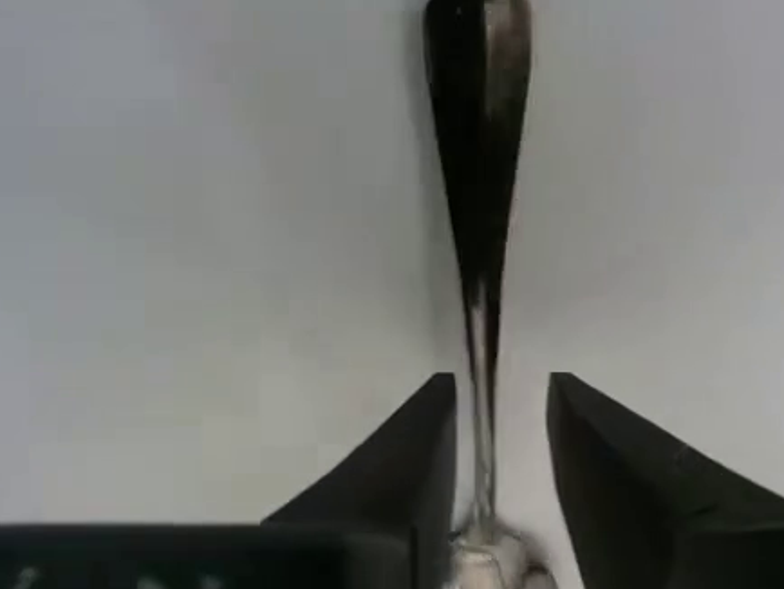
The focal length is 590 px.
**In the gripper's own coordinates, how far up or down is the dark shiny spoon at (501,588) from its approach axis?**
down: 6.4 cm

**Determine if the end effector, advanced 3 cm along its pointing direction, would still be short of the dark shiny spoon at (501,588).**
no

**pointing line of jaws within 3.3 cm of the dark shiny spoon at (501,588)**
no

